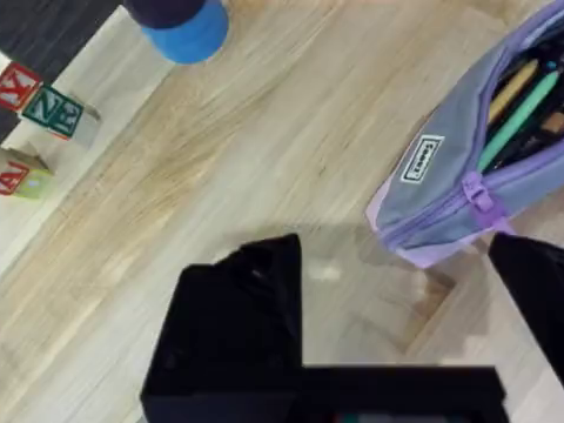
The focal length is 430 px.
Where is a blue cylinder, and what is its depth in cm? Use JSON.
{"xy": [186, 25], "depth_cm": 34.9}
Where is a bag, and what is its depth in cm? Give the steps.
Location: (438, 205)
Edge pixels: (464, 74), (558, 187)
Apparent span = sqrt((558 - 464)^2 + (187 - 74)^2) = 147 px
True span: about 10.3 cm
Depth = focal length * true span / apparent span = 430 * 10.3 / 147 = 30.1 cm
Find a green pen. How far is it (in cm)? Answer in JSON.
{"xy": [507, 131], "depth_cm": 31.9}
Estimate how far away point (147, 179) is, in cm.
38.9
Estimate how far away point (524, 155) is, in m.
0.325
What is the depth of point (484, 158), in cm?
31.5
